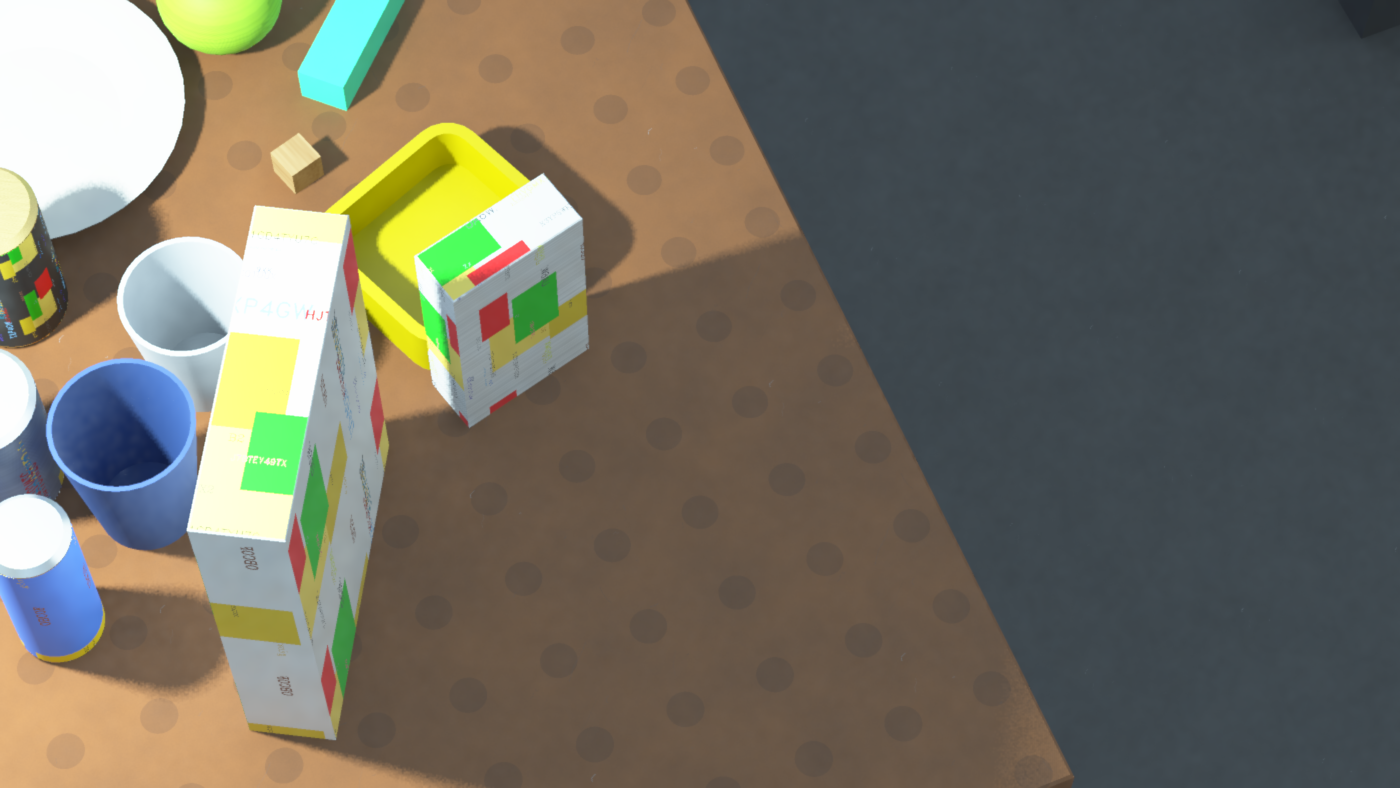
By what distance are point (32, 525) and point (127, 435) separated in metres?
0.15

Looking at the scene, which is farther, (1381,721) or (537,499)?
(1381,721)

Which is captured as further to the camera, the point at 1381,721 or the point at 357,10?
the point at 1381,721

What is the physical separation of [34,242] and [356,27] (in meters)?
0.28

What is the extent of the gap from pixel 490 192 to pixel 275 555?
18.52 inches

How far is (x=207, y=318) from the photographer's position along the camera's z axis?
2.09 meters

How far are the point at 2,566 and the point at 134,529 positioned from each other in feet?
0.42

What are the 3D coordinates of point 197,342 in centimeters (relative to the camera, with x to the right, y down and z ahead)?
(-31.9, -3.3, 210.0)

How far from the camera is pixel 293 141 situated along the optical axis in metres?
2.15

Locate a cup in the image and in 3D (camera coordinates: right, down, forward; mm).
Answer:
(127, 447), at (-354, 33, 2043)

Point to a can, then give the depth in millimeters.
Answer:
(47, 580), 1899 millimeters

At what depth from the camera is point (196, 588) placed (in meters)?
2.03

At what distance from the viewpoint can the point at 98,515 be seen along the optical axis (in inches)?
78.54

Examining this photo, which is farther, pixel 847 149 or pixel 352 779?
pixel 847 149

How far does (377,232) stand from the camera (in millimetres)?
2139

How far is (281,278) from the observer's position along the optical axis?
5.899 ft

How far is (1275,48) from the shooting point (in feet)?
10.41

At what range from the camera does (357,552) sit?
6.518 feet

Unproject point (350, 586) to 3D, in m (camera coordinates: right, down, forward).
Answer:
(-0.209, 0.115, 1.973)
